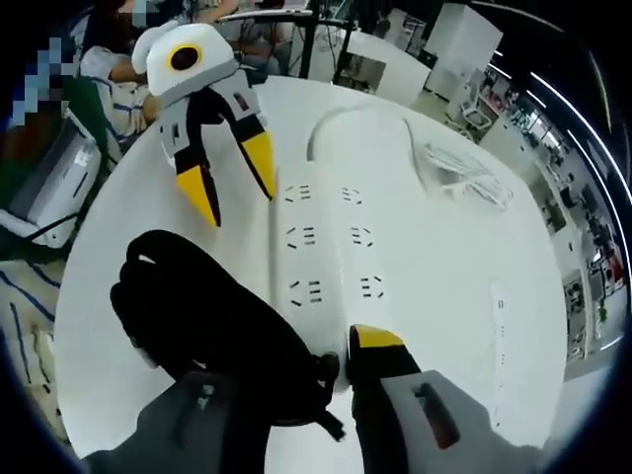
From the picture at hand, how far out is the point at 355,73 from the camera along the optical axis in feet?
4.92

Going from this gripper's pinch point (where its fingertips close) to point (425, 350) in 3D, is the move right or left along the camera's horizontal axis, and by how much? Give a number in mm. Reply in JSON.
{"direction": "right", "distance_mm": 96}

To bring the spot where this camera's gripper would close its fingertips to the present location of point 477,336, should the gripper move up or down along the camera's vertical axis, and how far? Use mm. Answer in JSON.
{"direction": "down", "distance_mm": 66}

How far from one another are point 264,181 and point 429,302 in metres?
0.20

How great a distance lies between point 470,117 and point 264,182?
298.3 cm

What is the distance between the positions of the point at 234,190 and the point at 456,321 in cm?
28.5

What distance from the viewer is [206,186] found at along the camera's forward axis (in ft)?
0.49

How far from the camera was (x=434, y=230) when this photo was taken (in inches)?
9.22

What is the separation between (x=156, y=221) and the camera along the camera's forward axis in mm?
173

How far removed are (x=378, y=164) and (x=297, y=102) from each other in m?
0.20

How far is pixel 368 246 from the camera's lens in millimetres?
177

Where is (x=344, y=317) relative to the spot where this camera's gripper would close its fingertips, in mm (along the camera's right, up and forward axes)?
(9, -1, 10)

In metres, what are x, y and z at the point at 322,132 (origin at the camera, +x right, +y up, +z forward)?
(0.012, 0.155, 0.285)

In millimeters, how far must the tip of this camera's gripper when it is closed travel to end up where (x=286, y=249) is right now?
70

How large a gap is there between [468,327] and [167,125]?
1.216 feet

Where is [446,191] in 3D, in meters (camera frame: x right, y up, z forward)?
(0.212, 0.073, 0.280)

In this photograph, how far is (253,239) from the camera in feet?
0.61

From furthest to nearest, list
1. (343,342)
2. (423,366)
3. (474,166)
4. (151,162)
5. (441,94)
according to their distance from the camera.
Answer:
(441,94)
(474,166)
(151,162)
(423,366)
(343,342)

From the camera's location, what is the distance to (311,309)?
0.14 metres

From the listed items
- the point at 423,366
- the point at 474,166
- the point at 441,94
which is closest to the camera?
the point at 423,366

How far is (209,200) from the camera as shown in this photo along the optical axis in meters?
0.15

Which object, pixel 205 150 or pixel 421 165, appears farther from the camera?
pixel 421 165

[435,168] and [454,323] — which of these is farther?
[435,168]

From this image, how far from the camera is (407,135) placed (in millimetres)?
338

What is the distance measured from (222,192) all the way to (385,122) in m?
0.32

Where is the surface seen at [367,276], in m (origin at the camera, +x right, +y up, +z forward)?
(0.043, -0.032, 0.162)

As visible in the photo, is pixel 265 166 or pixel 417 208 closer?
pixel 265 166
